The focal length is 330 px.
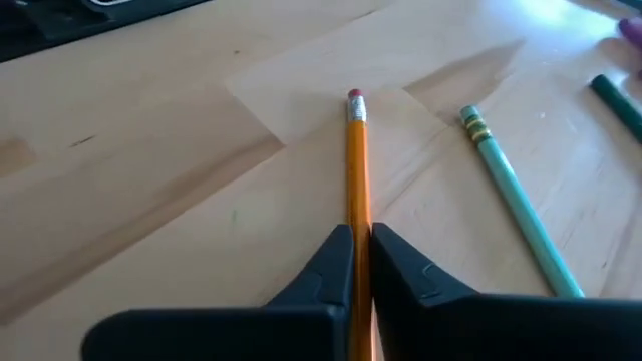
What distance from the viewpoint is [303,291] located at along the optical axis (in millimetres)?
63

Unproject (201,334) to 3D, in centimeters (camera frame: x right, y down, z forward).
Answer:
(-1.4, 1.7, 3.6)

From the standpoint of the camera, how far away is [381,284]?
0.080m

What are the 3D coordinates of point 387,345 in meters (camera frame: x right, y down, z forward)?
(0.015, 0.039, 0.077)

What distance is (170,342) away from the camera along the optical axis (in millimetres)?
36

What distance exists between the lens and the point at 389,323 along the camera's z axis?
76 millimetres

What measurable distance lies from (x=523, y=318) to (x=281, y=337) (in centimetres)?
2.6

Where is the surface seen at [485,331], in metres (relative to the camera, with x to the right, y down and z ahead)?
(0.018, 0.017, 0.038)

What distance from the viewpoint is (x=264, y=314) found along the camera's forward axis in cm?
3.5

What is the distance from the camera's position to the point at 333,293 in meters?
0.062

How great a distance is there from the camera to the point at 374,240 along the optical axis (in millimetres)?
87

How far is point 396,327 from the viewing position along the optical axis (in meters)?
0.071

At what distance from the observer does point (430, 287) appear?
0.208 ft
